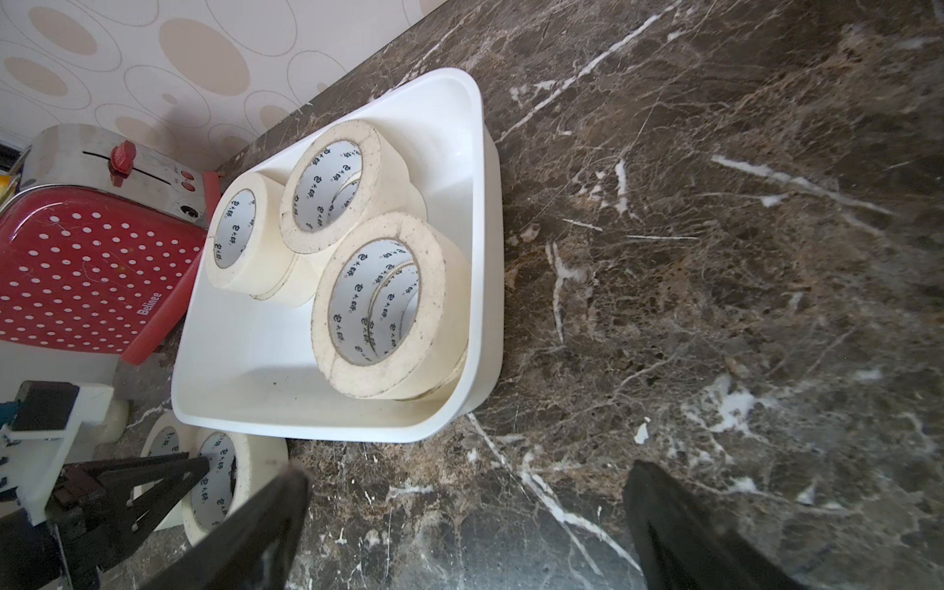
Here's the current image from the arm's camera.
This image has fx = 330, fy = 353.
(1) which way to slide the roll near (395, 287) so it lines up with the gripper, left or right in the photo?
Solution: right
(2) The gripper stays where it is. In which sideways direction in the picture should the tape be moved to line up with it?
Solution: right
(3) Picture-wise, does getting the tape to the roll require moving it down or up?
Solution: down
